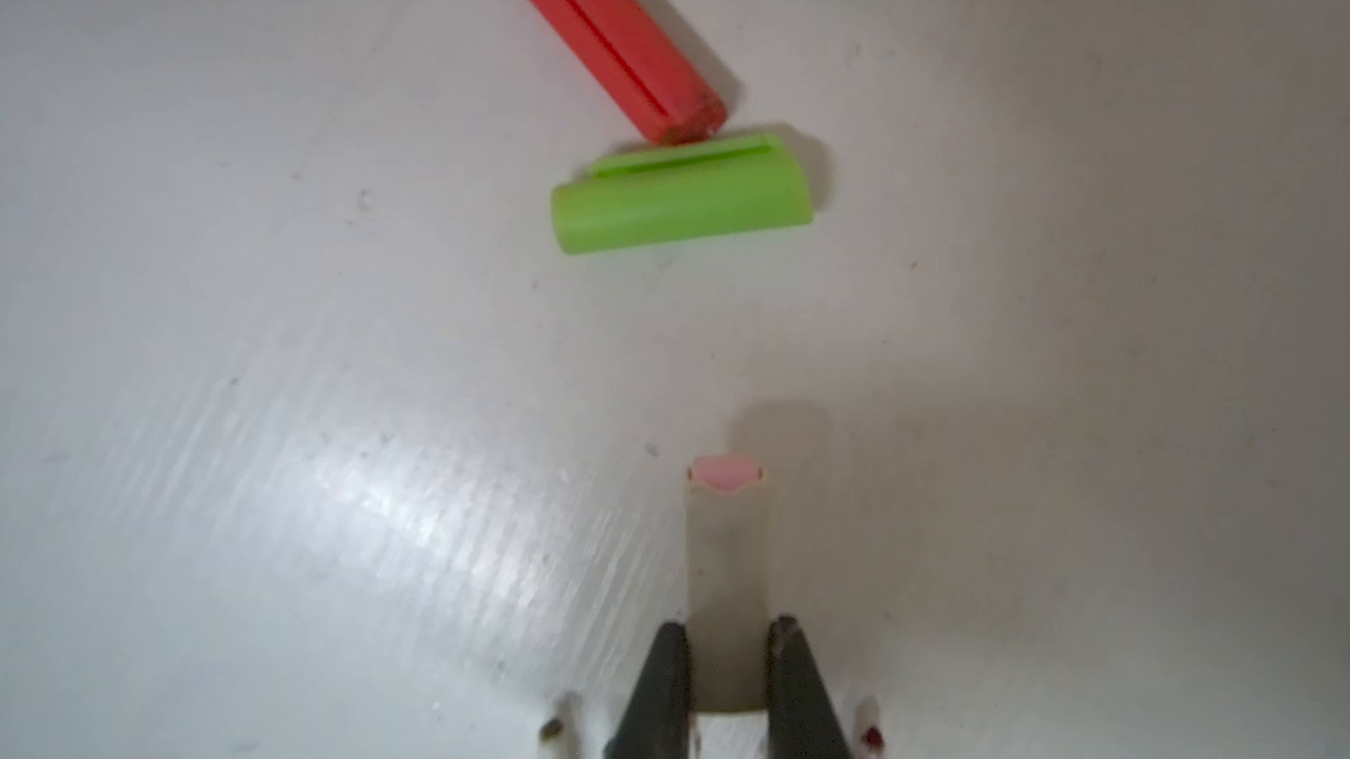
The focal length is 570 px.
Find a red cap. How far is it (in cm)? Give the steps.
Location: (609, 15)
Edges: (574, 53), (637, 0)
Size in the image = √((637 - 574)² + (53 - 0)²) = 82 px
Actual size ≈ 1.2 cm
Depth = focal length · actual size / size in the image = 570 · 1.2 / 82 = 8.3 cm
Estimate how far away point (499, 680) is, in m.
0.103
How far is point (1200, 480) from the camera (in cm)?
11.3
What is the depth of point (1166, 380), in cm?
11.1
